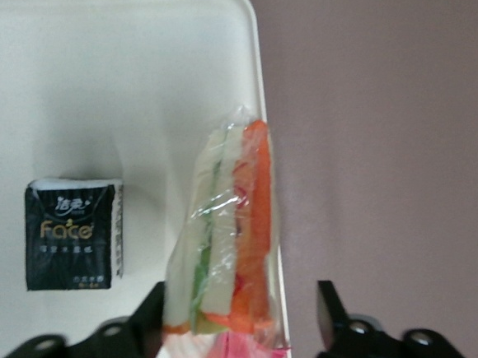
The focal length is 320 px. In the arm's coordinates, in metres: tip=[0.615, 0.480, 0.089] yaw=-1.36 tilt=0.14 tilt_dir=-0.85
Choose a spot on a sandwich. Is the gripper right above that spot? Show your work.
Sandwich: pixel (231, 237)
Spot straight below the gripper: (247, 289)
Gap right in the image ≈ -0.006 m
Gap up in the image ≈ 0.028 m
Image right, in the arm's axes = (cos(yaw), sin(yaw)) = (cos(-1.36), sin(-1.36)) = (0.209, -0.978)
Image up, in the arm's axes = (-sin(yaw), cos(yaw)) = (0.978, 0.209)
Move = gap right * image right + gap up * image up = -0.006 * (0.209, -0.978) + 0.028 * (0.978, 0.209) = (0.026, 0.012) m
Target = tip + move = (0.615, 0.480) + (0.026, 0.012) = (0.641, 0.492) m
Distance to move = sqrt(0.026^2 + 0.012^2) = 0.029 m
Lined up (within 0.02 m)? 0.029 >= 0.02, so no
